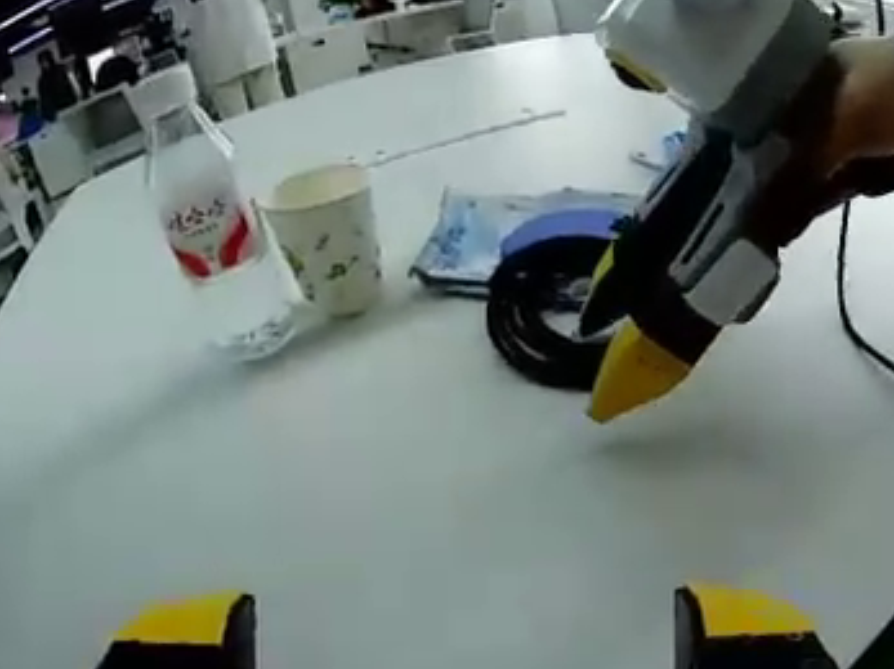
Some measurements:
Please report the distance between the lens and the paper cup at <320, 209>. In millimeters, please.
Around 278 mm
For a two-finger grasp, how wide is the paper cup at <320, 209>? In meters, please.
Around 0.054 m
